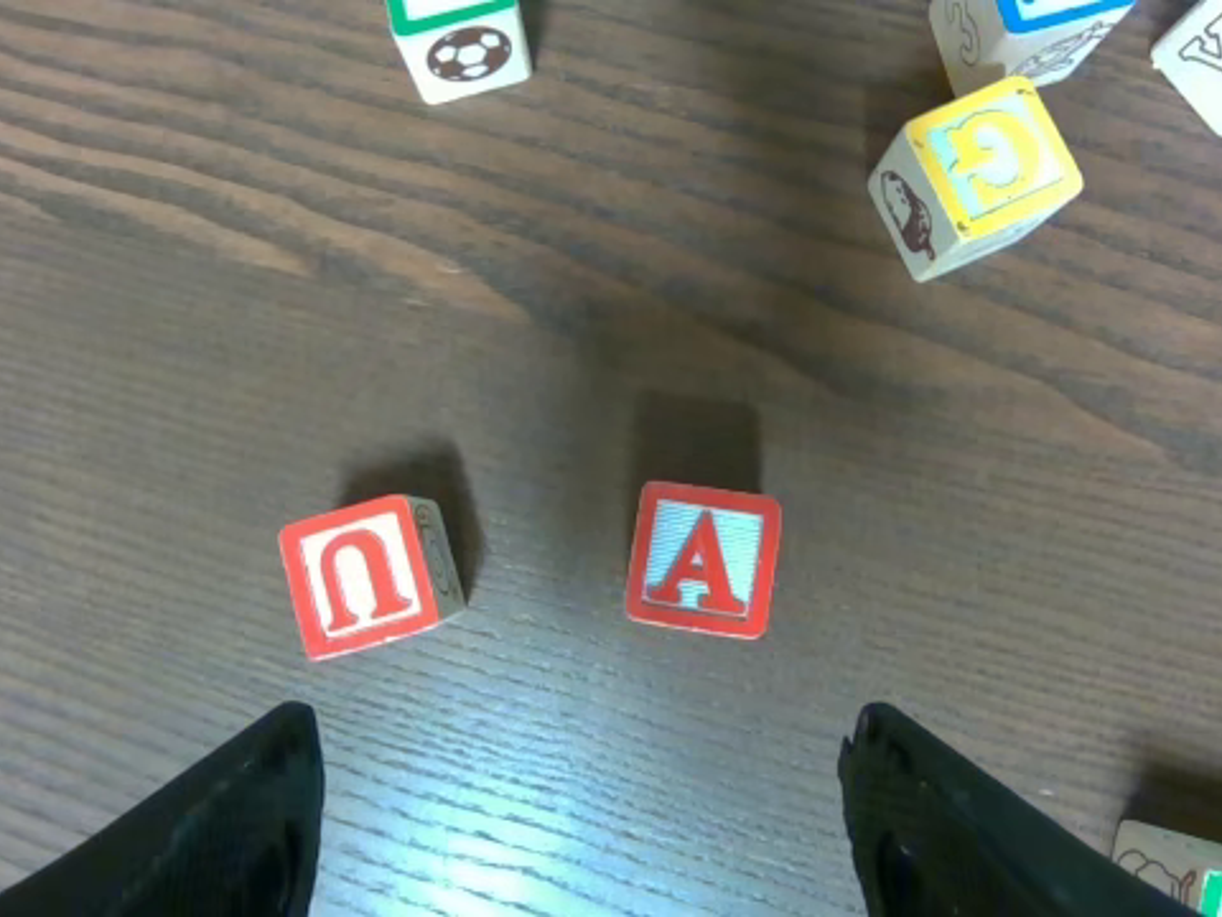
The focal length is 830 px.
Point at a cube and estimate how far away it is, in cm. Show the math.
Location: (375, 587)
Edge pixels: (351, 508), (389, 641)
Apparent size = sqrt((389 - 351)**2 + (641 - 508)**2) = 138 px
Real size ~ 3.0 cm
Distance from the camera = focal length * real size / apparent size = 830 * 3.0 / 138 = 18.0 cm
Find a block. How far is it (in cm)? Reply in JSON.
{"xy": [973, 177], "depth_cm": 17.9}
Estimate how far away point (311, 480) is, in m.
0.214
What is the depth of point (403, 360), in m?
0.215
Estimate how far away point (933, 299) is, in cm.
20.7
